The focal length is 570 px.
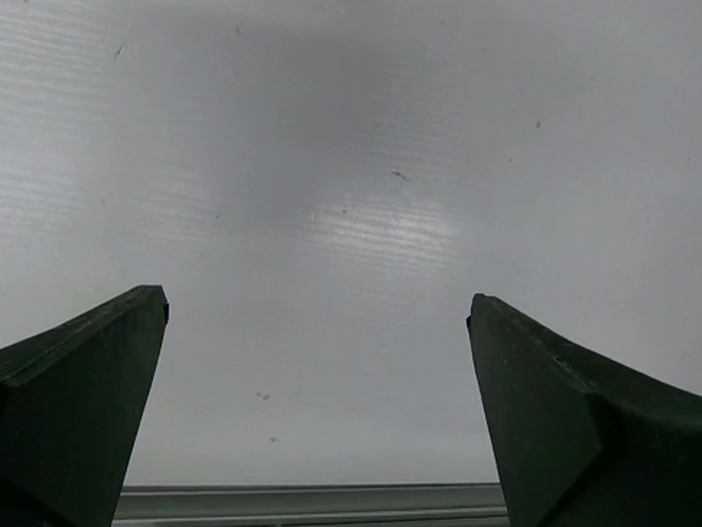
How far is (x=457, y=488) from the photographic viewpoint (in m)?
0.450

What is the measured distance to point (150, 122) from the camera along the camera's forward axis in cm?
24.7

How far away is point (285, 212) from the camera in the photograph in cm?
28.6

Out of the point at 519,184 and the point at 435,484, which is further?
the point at 435,484

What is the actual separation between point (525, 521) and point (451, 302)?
238 millimetres

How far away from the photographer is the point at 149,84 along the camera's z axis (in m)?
0.238

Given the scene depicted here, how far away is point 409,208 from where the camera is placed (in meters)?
0.302

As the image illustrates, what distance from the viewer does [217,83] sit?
0.245m

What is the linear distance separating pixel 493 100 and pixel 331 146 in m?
0.084

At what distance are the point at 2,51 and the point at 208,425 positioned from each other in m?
0.234

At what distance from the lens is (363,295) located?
32.5 cm

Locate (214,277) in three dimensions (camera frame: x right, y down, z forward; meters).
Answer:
(-0.072, 0.007, 0.297)

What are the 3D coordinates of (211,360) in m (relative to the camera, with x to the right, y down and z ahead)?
(-0.080, 0.055, 0.325)

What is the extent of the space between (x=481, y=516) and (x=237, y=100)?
1.326 feet

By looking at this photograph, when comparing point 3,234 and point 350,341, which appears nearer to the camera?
point 3,234

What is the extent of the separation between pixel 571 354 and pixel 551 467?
0.019 meters

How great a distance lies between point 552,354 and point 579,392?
0.016 meters

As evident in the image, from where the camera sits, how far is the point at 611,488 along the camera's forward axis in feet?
0.246

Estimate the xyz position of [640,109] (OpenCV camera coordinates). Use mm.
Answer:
(155, -83, 302)

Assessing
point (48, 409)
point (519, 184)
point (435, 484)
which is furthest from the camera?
point (435, 484)

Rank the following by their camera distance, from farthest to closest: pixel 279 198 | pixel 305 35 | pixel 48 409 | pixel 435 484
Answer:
1. pixel 435 484
2. pixel 279 198
3. pixel 305 35
4. pixel 48 409

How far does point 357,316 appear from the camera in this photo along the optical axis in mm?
333

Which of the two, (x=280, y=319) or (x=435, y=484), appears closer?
(x=280, y=319)
